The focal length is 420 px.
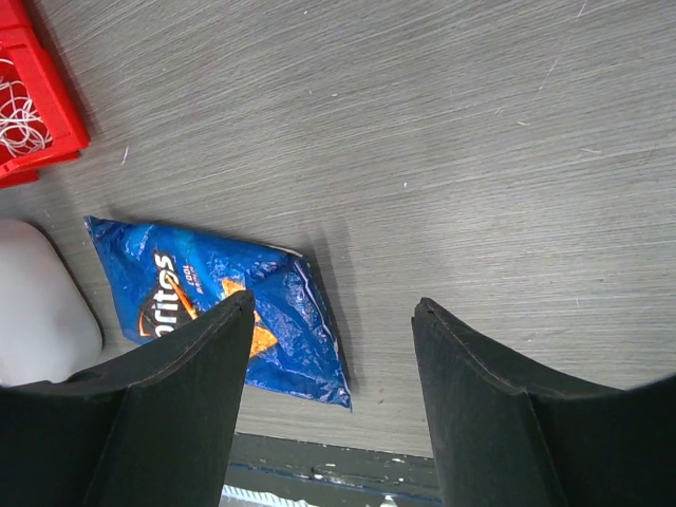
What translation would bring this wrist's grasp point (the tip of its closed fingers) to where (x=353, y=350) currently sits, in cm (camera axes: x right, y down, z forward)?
(1.7, 8.0, 26.9)

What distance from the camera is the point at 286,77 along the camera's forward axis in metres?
0.340

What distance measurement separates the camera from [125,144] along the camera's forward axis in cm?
43.7

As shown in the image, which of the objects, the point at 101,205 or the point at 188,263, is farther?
the point at 101,205

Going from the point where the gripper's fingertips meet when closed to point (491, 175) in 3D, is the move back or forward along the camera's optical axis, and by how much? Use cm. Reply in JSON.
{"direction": "forward", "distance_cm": 15.6}

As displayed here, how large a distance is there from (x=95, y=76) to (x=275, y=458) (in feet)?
1.615

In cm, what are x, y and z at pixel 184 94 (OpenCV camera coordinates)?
(-14.5, -14.8, 38.4)

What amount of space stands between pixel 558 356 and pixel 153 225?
413 millimetres

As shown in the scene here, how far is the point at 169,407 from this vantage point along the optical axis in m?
0.077

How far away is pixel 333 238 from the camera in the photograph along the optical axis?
1.243 feet

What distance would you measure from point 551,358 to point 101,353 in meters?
0.595

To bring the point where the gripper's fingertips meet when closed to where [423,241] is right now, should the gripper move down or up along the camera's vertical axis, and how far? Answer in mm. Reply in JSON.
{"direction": "up", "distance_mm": 28}

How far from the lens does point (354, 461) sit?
0.479m

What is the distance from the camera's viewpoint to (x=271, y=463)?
541 mm

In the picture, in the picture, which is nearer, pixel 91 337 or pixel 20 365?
pixel 20 365

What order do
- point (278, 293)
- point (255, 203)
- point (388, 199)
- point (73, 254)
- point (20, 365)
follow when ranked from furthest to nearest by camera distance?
point (73, 254) → point (20, 365) → point (255, 203) → point (278, 293) → point (388, 199)

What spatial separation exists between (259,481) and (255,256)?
35.6 centimetres

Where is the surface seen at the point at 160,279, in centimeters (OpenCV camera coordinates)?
(-19.9, 2.9, 45.8)

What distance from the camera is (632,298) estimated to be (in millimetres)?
299

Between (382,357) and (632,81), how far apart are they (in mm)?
294

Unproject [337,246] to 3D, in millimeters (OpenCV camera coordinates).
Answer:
(-2, -6, 380)

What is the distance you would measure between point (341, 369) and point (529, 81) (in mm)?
289

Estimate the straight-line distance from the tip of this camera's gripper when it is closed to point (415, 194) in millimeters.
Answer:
206

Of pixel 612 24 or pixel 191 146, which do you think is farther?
pixel 191 146

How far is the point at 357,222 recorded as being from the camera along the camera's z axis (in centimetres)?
36.3

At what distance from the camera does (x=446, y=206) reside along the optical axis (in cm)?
32.7

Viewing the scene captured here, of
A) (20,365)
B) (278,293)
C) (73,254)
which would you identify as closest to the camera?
(278,293)
